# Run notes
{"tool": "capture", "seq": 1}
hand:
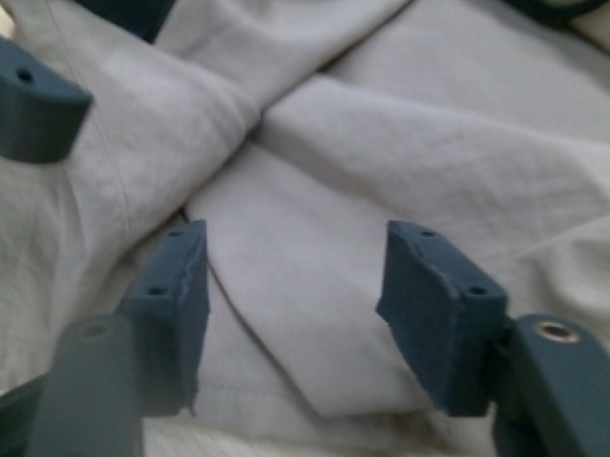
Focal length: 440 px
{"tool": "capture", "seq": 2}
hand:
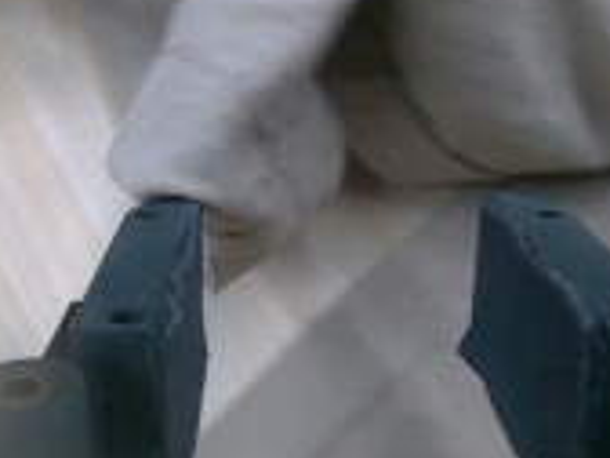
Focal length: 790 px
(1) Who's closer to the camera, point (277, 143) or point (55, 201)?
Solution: Point (277, 143).
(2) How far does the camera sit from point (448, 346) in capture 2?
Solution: 6.2 inches.
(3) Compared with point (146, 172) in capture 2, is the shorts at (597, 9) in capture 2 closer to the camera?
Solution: No.
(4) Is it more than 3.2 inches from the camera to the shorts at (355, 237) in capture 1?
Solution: Yes.
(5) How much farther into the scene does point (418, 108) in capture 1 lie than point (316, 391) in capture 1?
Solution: 1.6 inches.
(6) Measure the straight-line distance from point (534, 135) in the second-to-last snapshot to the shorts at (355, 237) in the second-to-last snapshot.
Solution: 2.5 inches.
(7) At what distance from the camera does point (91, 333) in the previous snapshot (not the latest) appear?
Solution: 2.4 inches.
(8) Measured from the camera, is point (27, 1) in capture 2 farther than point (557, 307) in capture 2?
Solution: Yes.
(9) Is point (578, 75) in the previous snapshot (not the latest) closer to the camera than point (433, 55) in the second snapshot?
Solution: No.
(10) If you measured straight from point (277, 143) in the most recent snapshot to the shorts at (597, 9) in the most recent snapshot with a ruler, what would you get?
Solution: 2.5 inches.
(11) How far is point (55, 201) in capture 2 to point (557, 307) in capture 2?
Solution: 5.3 inches.
